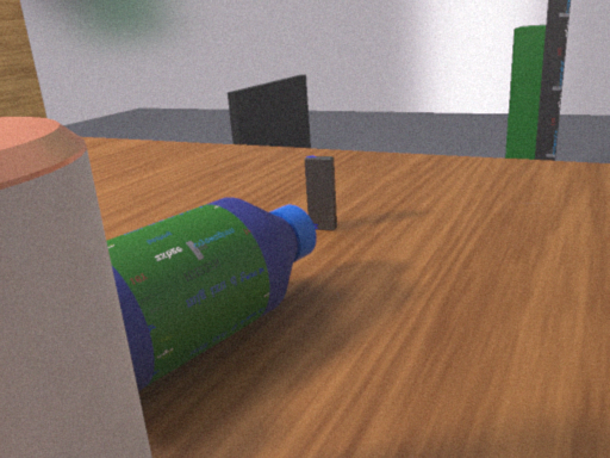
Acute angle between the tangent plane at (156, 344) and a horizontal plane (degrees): 88
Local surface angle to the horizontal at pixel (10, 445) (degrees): 90
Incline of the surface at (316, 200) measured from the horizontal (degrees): 90
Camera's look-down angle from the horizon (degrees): 21
